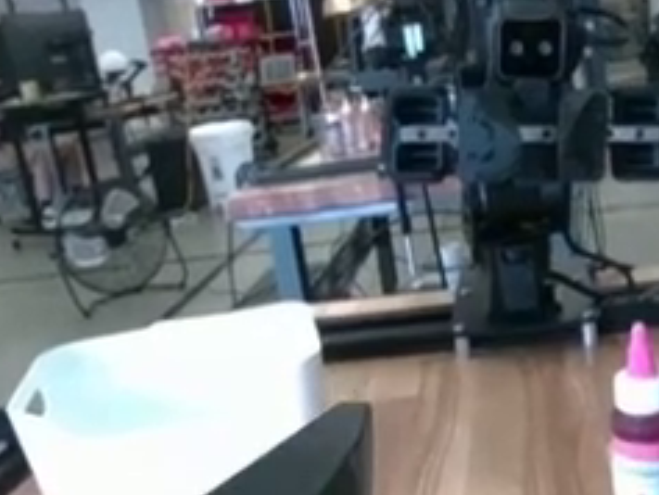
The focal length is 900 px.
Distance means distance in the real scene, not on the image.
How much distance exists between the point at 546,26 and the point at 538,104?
0.166ft

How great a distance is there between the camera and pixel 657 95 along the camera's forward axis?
0.568 meters

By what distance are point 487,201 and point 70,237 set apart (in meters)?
4.067

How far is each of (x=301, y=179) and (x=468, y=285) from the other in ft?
3.575

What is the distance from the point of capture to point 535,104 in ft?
1.939

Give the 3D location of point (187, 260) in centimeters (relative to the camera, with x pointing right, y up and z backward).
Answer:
(-65.8, -6.6, -448.0)

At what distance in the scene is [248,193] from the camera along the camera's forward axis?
185.8 centimetres

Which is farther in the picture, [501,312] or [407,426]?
[501,312]

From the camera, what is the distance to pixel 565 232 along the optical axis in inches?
29.76

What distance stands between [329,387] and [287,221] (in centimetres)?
108.5

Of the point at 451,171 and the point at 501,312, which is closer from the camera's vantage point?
the point at 451,171

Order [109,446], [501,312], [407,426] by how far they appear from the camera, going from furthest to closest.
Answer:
[501,312], [407,426], [109,446]

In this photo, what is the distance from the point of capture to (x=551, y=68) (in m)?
0.593

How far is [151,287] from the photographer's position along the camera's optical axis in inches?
166.39

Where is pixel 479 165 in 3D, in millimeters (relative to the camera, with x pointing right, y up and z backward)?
(100, 53, -587)

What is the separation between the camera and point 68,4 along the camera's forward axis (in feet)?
16.740

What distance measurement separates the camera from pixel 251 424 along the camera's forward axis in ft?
1.862

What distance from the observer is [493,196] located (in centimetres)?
73.0

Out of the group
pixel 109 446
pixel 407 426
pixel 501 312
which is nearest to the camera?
pixel 109 446

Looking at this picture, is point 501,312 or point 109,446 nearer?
point 109,446

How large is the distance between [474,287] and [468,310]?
48 mm

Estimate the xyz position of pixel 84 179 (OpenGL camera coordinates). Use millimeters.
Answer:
(-1234, 344, -4903)

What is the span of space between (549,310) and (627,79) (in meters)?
0.242
